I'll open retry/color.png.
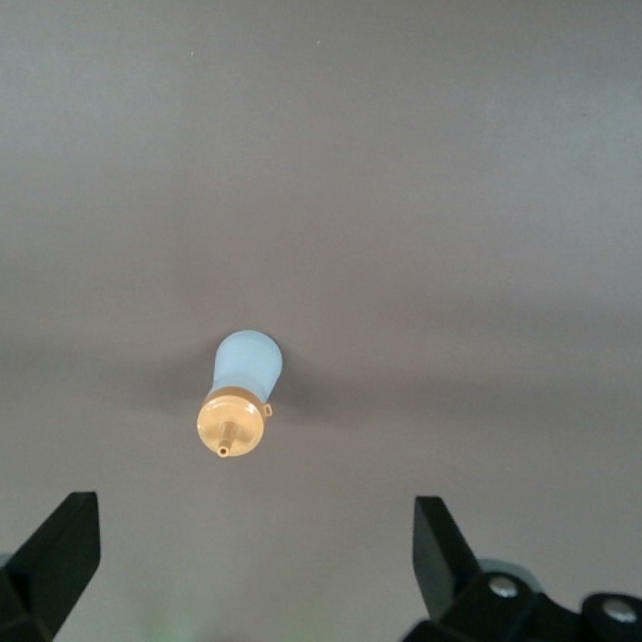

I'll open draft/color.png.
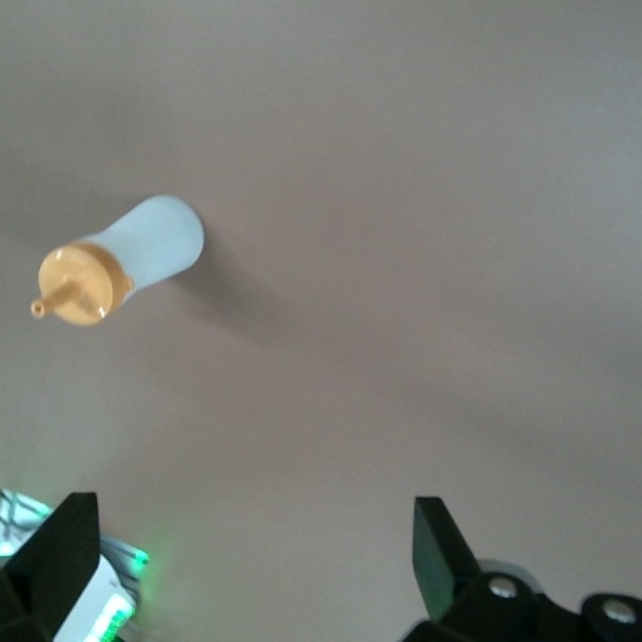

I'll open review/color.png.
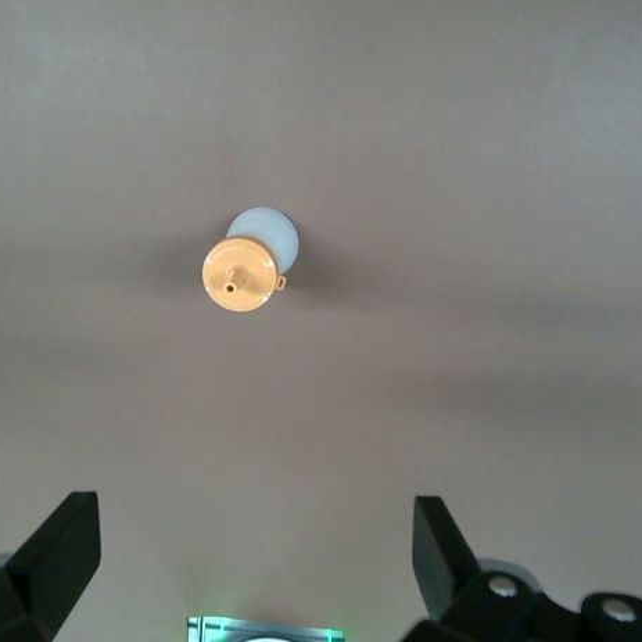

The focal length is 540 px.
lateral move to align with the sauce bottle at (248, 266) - Left by 0.8 in.
